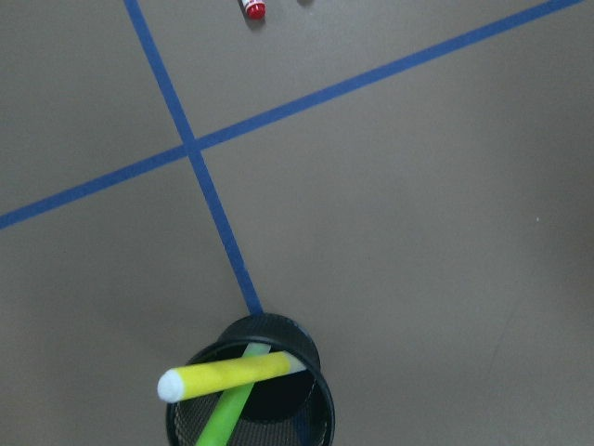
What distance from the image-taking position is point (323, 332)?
1.048ft

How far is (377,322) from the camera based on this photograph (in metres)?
0.32

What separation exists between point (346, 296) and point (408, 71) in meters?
0.18

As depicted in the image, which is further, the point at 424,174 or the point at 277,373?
the point at 424,174

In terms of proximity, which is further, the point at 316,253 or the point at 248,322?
the point at 316,253

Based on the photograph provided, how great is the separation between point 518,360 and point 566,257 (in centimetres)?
8.8

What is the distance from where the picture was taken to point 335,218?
325mm

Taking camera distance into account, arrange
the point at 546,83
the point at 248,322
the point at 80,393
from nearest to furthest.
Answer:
the point at 248,322 < the point at 80,393 < the point at 546,83

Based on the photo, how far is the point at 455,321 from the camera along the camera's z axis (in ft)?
1.06

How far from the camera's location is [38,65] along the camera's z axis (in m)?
0.32

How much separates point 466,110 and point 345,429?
10.21 inches

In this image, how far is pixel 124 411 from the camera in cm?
31.2

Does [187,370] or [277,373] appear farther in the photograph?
[277,373]

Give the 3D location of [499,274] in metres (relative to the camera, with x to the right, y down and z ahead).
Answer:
(0.155, 0.041, 0.327)

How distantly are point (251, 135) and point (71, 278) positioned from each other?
6.72 inches

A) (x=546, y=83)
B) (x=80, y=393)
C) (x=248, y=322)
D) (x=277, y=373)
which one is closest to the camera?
(x=277, y=373)

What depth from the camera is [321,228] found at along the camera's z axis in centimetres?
32.4

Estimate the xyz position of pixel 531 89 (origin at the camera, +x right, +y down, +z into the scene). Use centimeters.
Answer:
(18.3, -10.3, 33.5)

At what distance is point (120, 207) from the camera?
320 millimetres

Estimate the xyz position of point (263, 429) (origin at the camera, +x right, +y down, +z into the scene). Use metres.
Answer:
(-0.023, 0.137, 0.282)

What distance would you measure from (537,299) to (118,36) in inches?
14.90

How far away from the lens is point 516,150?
0.33 metres

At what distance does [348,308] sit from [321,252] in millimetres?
46
